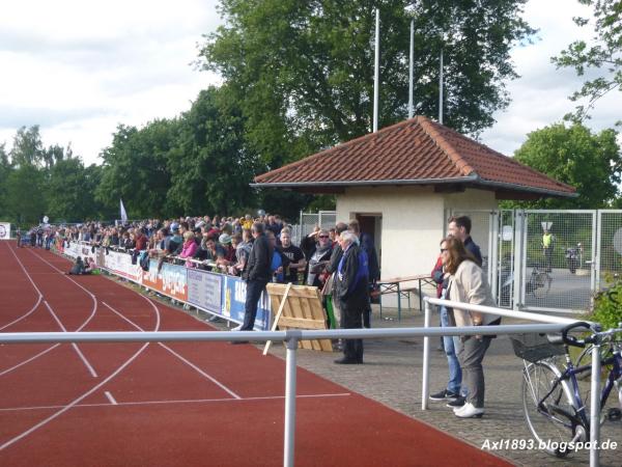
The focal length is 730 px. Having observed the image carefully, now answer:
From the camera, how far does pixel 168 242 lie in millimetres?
20172

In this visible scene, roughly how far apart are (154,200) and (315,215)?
125 feet

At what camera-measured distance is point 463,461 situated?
18.8ft

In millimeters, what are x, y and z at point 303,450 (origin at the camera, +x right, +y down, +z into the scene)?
(-54, 1515, 5125)

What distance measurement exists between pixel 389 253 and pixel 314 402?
11951 millimetres

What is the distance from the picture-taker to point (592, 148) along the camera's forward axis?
6188 centimetres

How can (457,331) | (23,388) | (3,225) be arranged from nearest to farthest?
(457,331) → (23,388) → (3,225)

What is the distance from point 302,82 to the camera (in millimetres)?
36406

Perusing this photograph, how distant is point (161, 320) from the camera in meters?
16.2

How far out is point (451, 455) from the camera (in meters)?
5.88

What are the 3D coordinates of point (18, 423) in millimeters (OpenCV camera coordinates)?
(-2032, 1320, 5098)

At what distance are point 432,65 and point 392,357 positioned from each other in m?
28.7

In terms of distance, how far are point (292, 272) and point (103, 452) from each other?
989cm

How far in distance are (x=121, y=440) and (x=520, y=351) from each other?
10.4 ft

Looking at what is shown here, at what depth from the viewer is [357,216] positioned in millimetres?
19359

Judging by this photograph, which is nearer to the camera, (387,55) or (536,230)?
(536,230)

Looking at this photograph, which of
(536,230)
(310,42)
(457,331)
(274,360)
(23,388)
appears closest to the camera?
(457,331)

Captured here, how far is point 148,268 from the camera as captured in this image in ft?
74.0

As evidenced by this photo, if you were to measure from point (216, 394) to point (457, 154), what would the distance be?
1242 cm

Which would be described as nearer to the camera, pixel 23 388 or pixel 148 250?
pixel 23 388

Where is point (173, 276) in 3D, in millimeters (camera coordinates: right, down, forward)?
(-3608, 1130, 19297)

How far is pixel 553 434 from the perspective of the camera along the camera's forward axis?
573cm

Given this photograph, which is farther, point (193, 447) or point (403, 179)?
point (403, 179)
